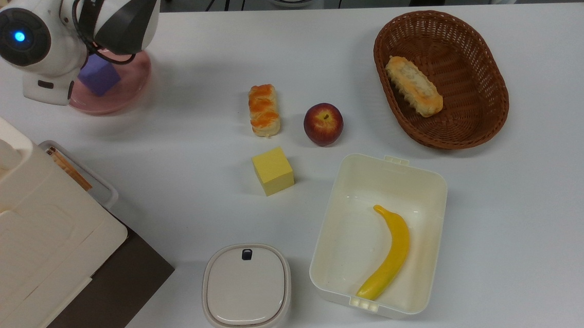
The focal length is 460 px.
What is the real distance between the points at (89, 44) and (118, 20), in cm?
23.8
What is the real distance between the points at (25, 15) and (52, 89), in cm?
17.6
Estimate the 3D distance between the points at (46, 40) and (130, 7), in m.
0.116
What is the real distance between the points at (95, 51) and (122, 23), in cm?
26.1
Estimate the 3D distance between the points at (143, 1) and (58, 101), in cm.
23.1
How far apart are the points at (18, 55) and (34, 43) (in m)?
0.026
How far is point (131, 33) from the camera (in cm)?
64.3
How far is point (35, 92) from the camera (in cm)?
71.8
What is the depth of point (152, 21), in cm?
65.9
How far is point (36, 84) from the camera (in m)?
0.714
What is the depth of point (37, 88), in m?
0.717
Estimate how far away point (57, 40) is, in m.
0.596
